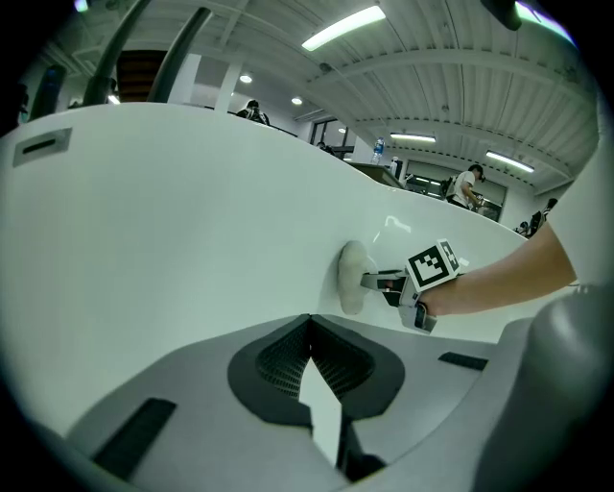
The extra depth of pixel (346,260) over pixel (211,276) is fourteen centimetres.
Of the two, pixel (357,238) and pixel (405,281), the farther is pixel (357,238).
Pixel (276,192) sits twenty centimetres from the camera.
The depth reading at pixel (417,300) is twenty centimetres.
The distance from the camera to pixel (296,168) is twenty-one centimetres.
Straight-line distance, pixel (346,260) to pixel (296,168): twenty-one centimetres.
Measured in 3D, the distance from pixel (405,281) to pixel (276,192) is twenty-six centimetres.
